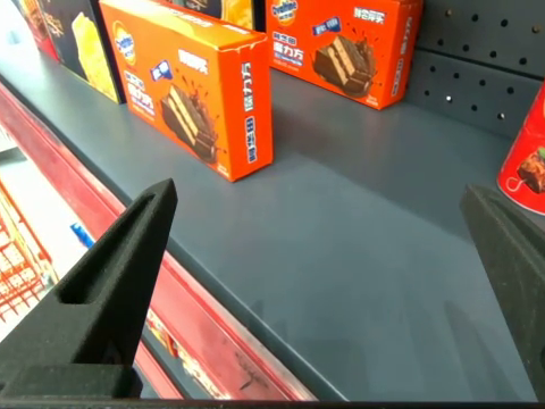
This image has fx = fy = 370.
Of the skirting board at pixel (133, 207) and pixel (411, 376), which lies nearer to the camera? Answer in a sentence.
I can't spot any skirting board.

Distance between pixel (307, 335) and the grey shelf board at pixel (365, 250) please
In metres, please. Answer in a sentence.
It's about 0.075 metres.

